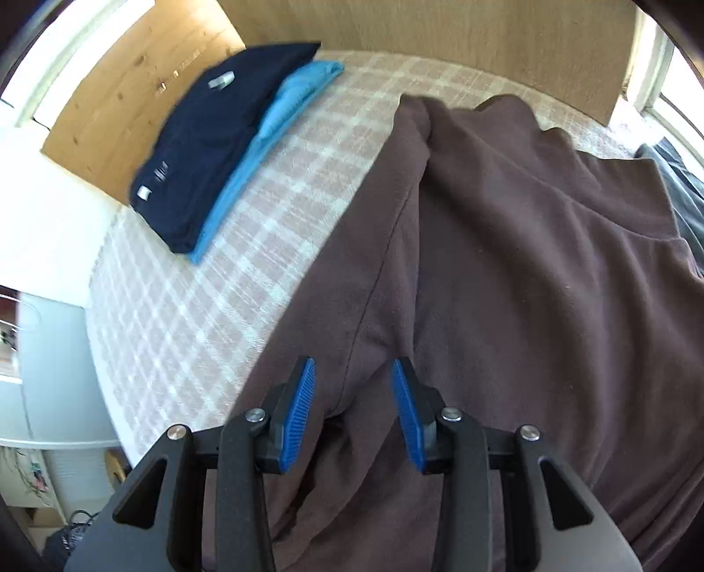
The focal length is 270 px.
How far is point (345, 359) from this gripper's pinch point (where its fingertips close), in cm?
3.0

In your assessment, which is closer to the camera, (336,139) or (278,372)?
(278,372)

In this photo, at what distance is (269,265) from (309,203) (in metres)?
0.064

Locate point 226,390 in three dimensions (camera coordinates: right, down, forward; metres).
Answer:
(-0.113, 0.089, 0.219)

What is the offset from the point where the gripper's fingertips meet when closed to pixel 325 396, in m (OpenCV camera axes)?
(-0.016, 0.027, 0.027)

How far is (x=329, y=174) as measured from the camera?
229 mm

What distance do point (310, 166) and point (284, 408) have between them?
0.724ft

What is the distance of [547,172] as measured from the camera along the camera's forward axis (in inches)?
6.10

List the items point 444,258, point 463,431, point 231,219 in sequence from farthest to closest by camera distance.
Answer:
point 231,219 > point 444,258 > point 463,431

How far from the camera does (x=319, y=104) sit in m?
0.253

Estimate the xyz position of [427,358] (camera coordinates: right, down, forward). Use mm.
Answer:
(49, 41, 162)

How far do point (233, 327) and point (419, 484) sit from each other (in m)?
0.196

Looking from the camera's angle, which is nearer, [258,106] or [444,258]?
[444,258]

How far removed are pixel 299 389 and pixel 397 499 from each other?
12.6cm

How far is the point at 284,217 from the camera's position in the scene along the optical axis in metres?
0.228

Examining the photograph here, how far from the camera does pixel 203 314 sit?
23.8 centimetres

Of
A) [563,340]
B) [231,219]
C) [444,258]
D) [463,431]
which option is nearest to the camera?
[463,431]

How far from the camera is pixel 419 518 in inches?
5.20

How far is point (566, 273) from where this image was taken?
0.133 meters

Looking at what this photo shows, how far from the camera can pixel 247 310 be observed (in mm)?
222

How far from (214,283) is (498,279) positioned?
24.1 centimetres

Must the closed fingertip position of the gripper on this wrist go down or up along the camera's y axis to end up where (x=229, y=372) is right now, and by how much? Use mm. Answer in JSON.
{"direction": "down", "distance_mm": 35}

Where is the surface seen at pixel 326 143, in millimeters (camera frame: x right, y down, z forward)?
(-24, -149, 238)

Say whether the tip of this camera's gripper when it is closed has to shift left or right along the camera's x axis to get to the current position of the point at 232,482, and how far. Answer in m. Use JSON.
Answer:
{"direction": "left", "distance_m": 0.029}

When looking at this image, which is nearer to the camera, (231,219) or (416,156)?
(416,156)

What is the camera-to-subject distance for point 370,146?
226 mm

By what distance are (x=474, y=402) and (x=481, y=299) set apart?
6.6 centimetres
